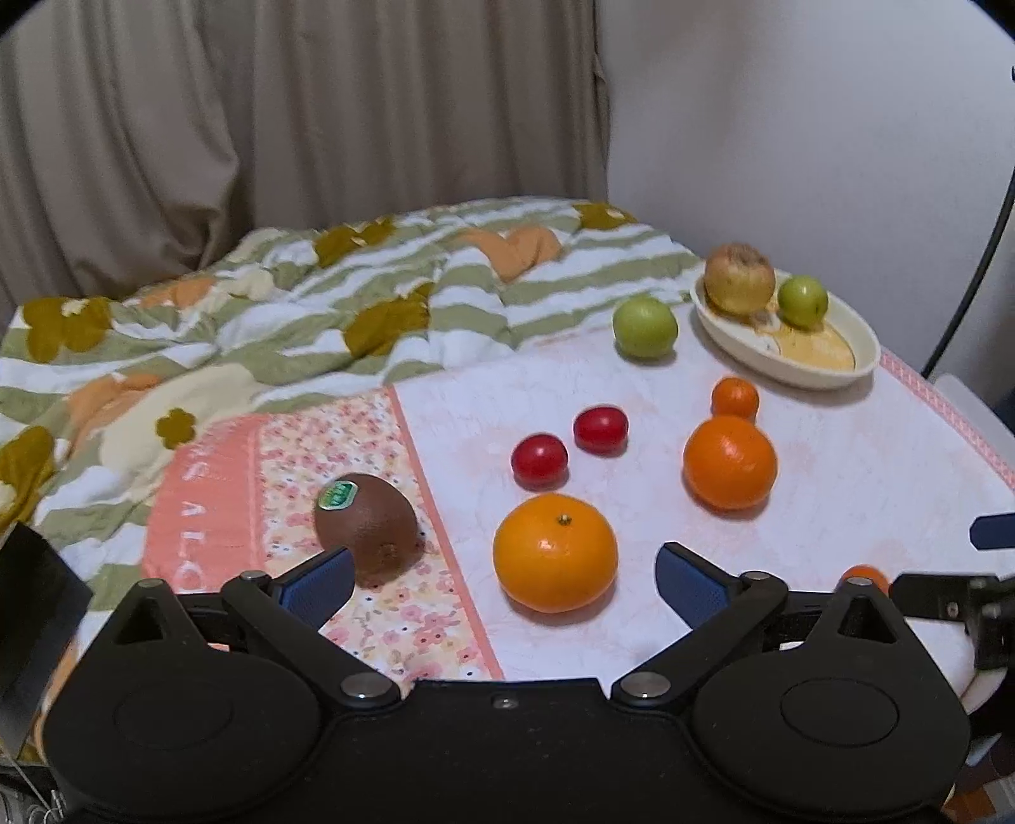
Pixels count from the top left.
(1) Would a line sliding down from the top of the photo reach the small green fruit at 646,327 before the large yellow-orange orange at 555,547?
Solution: yes
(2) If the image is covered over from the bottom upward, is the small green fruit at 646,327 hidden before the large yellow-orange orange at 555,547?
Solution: no
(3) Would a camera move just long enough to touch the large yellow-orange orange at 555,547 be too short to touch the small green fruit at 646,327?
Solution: yes
